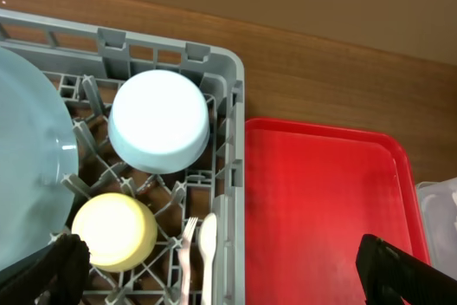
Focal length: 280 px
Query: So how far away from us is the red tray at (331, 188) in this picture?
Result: 16.2 inches.
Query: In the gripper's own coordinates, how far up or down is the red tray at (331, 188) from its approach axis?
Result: Down by 6.3 inches.
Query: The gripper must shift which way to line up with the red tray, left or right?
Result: Right.
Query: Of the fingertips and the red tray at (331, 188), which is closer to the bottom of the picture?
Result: The fingertips.
